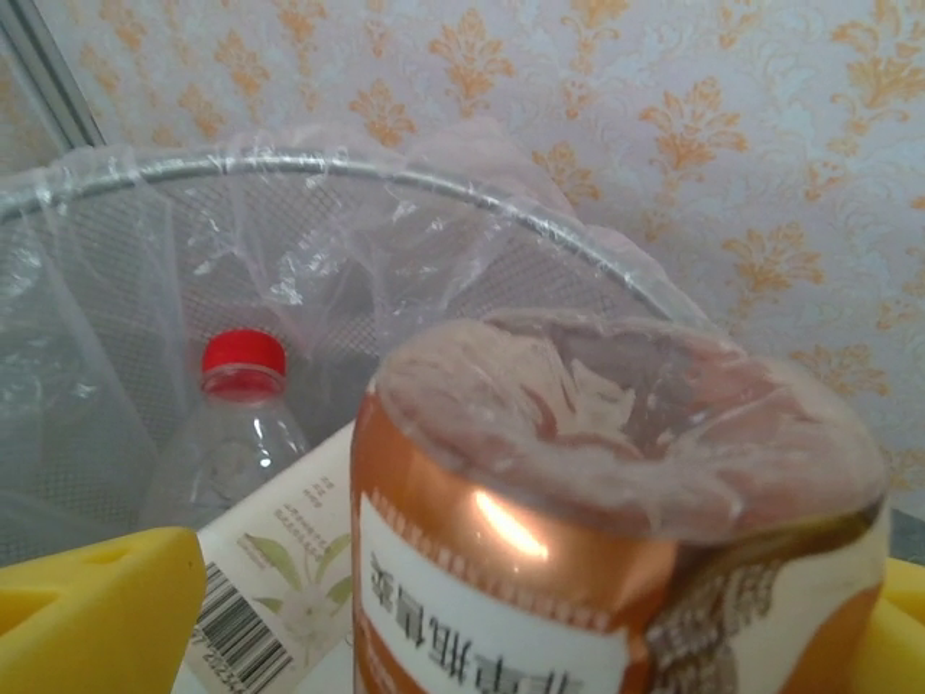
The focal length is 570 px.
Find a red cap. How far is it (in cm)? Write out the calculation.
Pixel: (252, 347)
Opposite edges: (204, 350), (284, 353)
Size in the image = sqrt((284 - 204)**2 + (353 - 350)**2) = 80 px
Physical size ~ 2.8 cm
Distance from the camera = focal length * physical size / size in the image = 570 * 2.8 / 80 = 19.9 cm
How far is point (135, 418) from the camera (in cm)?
19.6
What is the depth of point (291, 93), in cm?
44.9
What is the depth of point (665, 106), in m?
0.309
